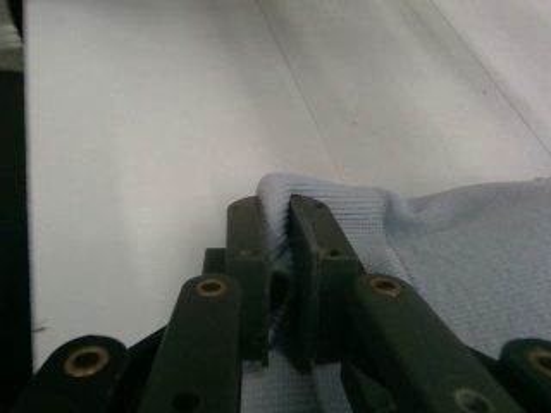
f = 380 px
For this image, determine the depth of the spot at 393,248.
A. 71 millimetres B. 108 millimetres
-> B
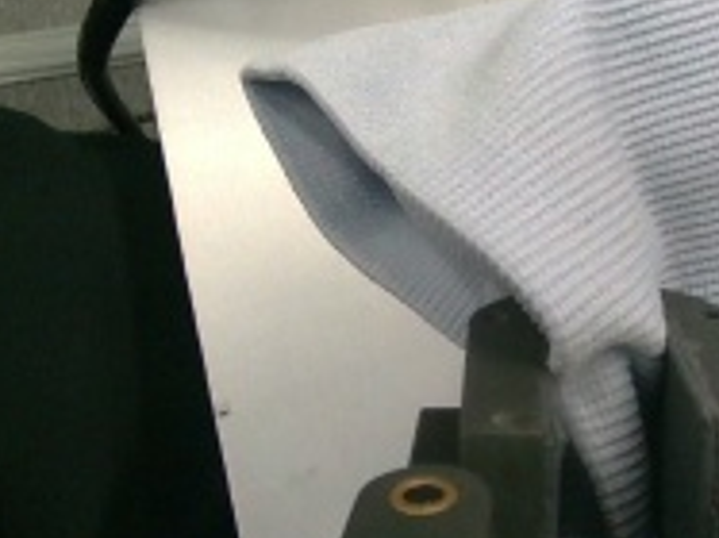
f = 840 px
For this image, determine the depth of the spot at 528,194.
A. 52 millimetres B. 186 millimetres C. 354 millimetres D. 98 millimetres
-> D
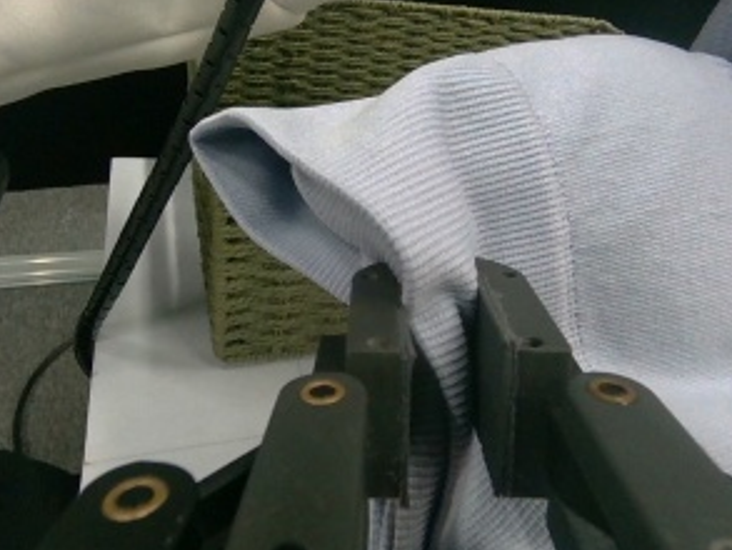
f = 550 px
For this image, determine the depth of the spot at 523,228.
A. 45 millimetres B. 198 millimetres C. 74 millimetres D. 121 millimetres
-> D
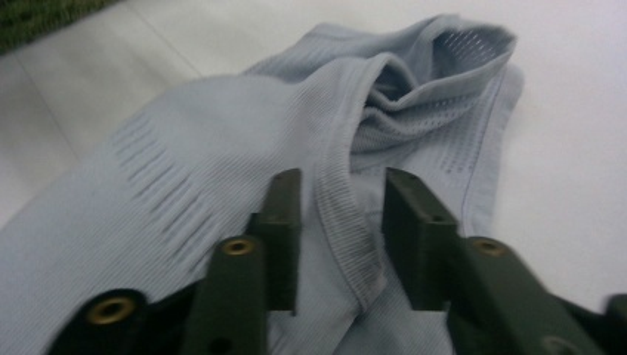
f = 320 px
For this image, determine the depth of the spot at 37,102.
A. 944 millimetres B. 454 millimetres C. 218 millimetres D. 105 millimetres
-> C
